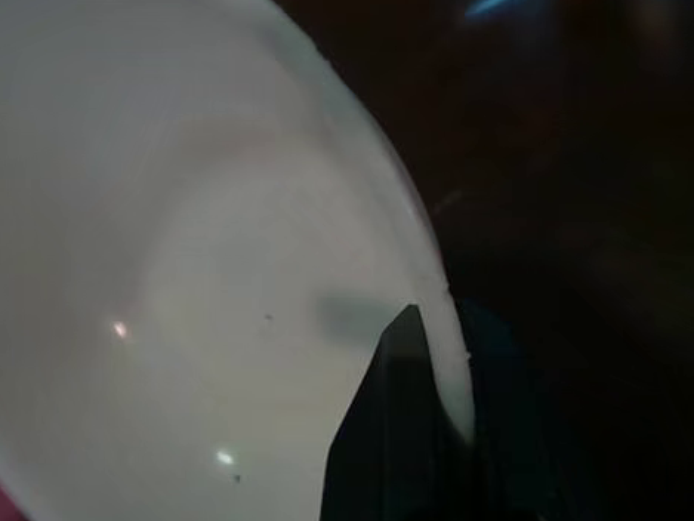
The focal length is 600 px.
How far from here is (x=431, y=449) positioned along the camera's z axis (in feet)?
0.229

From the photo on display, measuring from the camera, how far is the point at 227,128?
0.422 feet

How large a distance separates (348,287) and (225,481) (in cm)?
6.8

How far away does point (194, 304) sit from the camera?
159mm

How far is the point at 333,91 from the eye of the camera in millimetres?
66

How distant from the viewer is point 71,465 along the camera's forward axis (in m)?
0.171

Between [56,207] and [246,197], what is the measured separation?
5.3 centimetres

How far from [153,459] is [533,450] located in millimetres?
128

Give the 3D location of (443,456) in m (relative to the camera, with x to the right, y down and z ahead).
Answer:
(0.012, 0.024, 0.074)

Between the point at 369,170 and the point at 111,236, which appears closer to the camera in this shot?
the point at 369,170

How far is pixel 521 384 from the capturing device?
0.240 ft

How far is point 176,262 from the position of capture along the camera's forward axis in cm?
15.7

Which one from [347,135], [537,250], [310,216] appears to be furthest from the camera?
[537,250]

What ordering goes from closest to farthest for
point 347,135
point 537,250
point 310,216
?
point 347,135 → point 310,216 → point 537,250

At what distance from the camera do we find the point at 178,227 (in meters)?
0.152

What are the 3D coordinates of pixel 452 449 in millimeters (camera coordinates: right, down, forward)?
(13, 24, 75)

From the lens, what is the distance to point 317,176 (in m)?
0.123

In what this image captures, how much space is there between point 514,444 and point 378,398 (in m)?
0.017

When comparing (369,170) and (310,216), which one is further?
(310,216)

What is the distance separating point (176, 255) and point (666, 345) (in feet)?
0.412

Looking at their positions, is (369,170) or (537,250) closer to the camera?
(369,170)

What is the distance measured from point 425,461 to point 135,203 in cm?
11.0

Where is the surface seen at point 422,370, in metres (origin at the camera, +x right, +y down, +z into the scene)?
(0.010, 0.014, 0.077)
